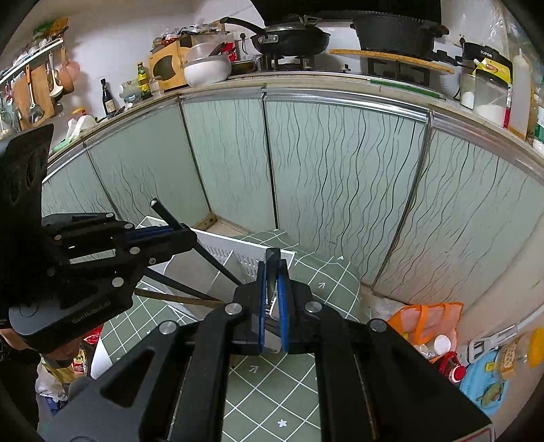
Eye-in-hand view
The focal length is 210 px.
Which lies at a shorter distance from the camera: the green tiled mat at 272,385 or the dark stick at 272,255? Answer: dark stick
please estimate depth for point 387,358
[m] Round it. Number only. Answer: 0.05
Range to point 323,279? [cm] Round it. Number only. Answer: 39
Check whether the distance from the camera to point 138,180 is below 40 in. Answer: Yes.
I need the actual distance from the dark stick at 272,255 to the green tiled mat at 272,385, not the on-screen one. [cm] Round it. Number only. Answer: 28
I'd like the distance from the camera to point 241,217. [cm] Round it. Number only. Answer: 100
